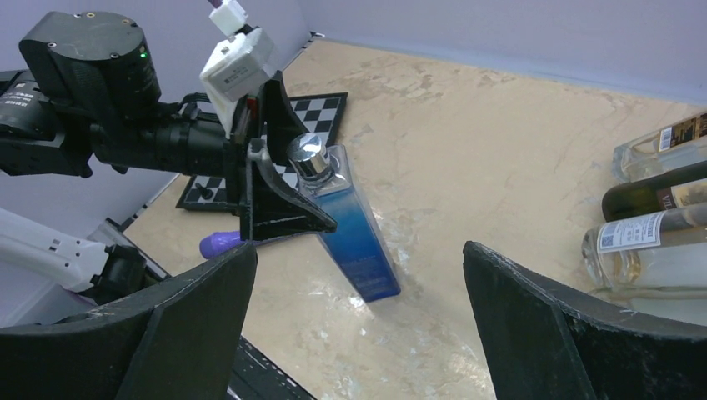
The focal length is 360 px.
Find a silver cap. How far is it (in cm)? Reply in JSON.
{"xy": [308, 154], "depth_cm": 32.2}
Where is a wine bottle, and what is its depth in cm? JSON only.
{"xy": [671, 191], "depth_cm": 41.5}
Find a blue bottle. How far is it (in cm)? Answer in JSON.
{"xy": [354, 245], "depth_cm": 41.3}
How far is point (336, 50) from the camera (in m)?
0.957
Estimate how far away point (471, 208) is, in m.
0.591
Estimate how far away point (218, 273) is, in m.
0.114
